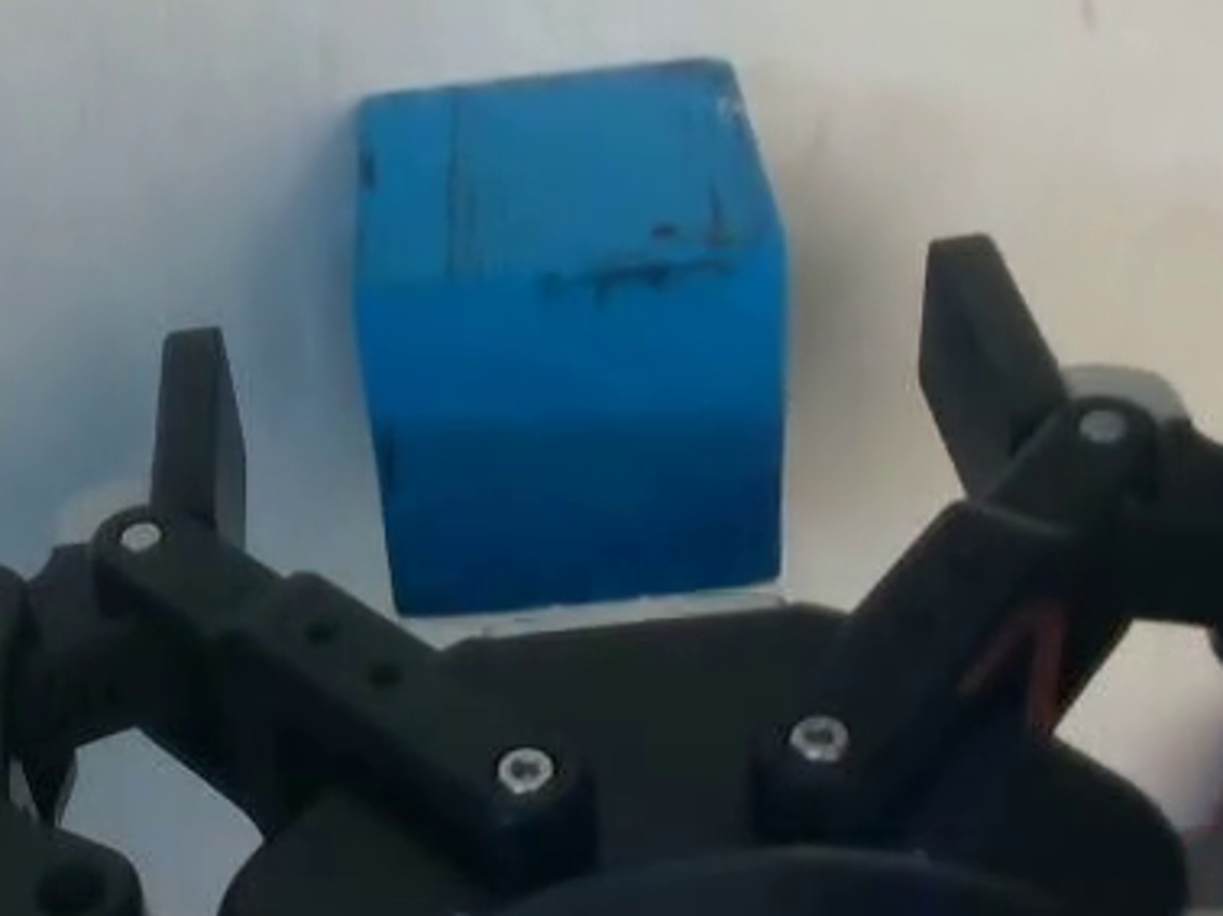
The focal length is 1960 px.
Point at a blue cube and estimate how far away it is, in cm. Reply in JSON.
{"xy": [567, 250], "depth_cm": 22.4}
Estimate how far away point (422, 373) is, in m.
0.229
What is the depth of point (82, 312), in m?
0.283
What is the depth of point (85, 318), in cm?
28.4
